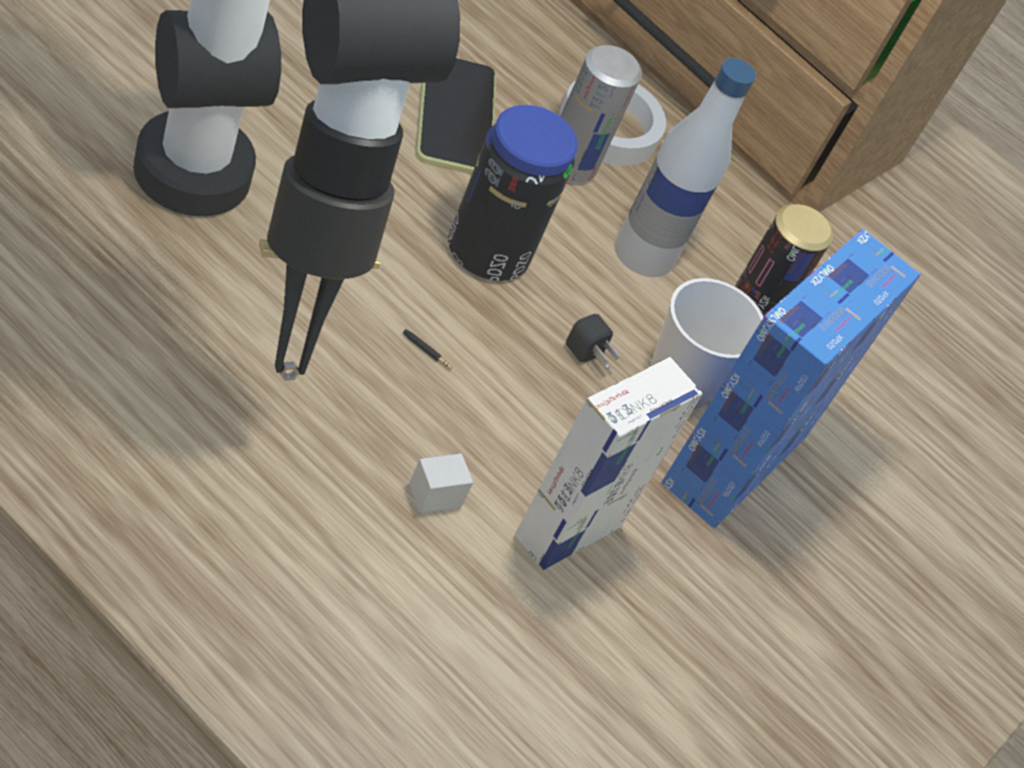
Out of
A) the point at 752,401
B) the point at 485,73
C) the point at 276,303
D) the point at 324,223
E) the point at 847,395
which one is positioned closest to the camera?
the point at 324,223

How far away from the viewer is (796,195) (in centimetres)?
175.4

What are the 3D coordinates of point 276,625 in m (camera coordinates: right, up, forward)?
(-0.172, -0.177, 1.306)

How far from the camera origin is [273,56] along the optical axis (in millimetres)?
1430

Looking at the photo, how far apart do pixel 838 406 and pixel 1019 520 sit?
0.617 ft

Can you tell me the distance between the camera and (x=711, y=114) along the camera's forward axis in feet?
4.944

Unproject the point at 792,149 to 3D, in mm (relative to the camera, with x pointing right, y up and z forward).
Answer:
(270, 226, 1717)

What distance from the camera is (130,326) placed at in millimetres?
1434

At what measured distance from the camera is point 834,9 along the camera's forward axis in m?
1.614

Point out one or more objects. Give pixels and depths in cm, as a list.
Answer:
- cup (710, 326): 156.0 cm
- block (440, 483): 138.3 cm

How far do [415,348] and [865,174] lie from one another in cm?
54.7

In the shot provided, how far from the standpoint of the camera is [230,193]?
4.970 ft

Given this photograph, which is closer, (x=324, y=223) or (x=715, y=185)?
(x=324, y=223)

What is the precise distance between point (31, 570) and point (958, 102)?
204.6 centimetres

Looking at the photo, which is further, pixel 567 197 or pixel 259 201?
pixel 567 197

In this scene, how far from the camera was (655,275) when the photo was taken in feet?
5.380

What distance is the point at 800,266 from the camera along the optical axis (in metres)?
1.545

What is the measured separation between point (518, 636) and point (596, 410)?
7.89 inches
